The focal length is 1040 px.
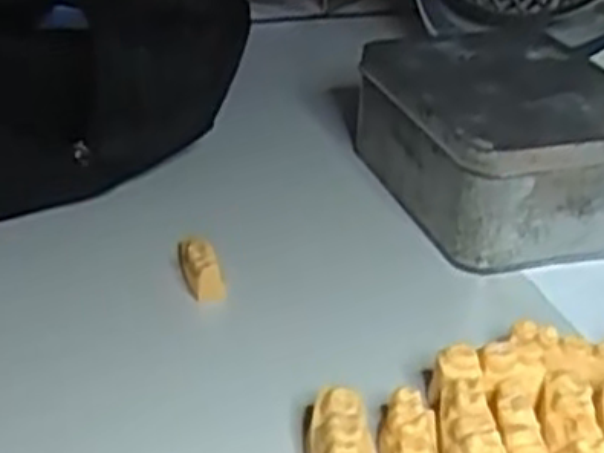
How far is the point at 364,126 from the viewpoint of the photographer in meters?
0.462

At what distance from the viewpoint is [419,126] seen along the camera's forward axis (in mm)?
402

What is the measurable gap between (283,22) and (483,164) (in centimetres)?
29.0

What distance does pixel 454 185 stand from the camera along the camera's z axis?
15.34 inches

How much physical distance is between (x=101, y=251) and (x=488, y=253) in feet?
0.545

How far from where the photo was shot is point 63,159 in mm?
410

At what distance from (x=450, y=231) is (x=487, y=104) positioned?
52 mm

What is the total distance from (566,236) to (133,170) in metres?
0.178

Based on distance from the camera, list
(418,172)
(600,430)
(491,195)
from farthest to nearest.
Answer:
(418,172)
(491,195)
(600,430)

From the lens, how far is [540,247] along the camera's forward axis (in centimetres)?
39.4

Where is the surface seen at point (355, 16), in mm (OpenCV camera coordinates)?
(33, -131, 653)

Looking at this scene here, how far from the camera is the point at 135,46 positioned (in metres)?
0.455

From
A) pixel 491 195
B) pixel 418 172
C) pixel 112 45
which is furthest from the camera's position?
pixel 112 45

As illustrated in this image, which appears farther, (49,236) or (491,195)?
(49,236)

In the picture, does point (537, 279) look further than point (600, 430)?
Yes

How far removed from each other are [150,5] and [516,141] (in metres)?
0.184

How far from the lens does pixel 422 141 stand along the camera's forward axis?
407 mm

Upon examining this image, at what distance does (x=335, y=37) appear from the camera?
2.073ft

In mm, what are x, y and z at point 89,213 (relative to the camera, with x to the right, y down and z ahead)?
(-88, -5, 429)

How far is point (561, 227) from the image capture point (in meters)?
0.392

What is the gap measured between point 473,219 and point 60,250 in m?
0.172

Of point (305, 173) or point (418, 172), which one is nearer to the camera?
point (418, 172)

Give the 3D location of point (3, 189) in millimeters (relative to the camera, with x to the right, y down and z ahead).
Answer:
(-117, -15, 404)
